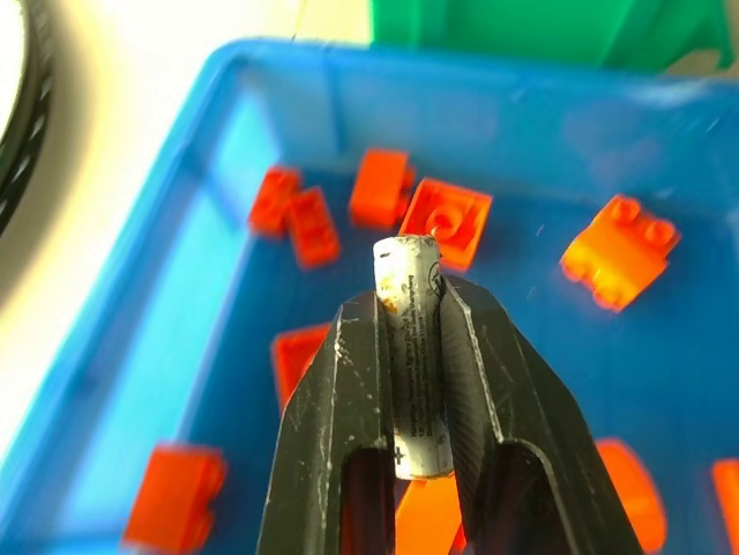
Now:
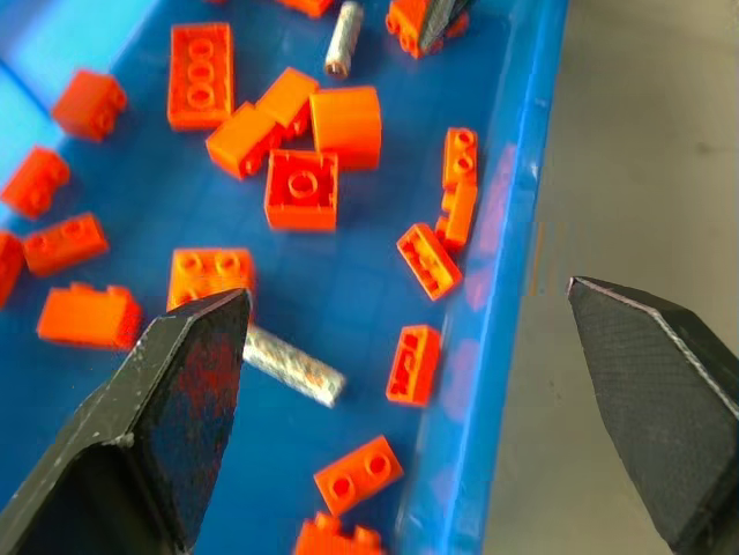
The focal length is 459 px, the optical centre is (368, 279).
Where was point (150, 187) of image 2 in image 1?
out of view
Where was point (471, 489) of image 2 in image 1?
out of view
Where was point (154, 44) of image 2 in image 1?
[252, 381]
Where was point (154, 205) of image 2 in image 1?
out of view
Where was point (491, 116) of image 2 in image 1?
out of view
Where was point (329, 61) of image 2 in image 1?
hidden
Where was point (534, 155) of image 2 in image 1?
out of view
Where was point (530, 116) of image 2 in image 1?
out of view
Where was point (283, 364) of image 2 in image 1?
out of view
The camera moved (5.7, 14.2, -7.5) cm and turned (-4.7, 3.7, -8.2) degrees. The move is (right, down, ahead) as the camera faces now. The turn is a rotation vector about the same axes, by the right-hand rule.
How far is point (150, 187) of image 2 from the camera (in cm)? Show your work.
Same point in image 1: out of view, so can't triangulate
Estimated depth ≈ 20.8 cm
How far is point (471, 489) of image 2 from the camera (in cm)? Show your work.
Same point in image 1: out of view, so can't triangulate
Estimated depth ≈ 12.8 cm
